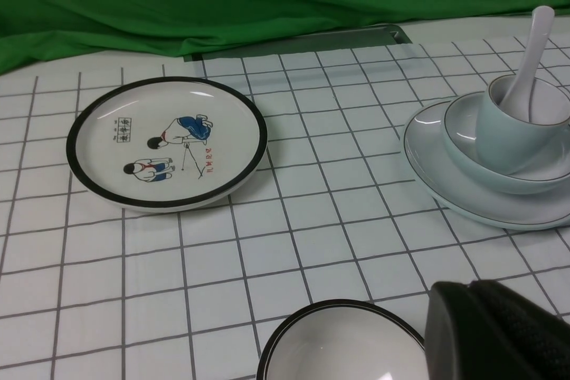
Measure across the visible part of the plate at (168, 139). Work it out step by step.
Real size: about 18.6 cm
Edges: (66, 144), (266, 144)
Apparent size = 266 - 66 = 200 px
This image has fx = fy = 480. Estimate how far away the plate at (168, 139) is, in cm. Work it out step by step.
Depth = focal length * real size / apparent size = 480 * 18.6 / 200 = 44.6 cm
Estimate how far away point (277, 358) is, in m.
0.30
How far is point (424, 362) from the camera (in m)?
0.29
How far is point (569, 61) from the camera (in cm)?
62.6
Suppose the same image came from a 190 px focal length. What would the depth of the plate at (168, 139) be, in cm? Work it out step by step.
Depth = focal length * real size / apparent size = 190 * 18.6 / 200 = 17.7 cm
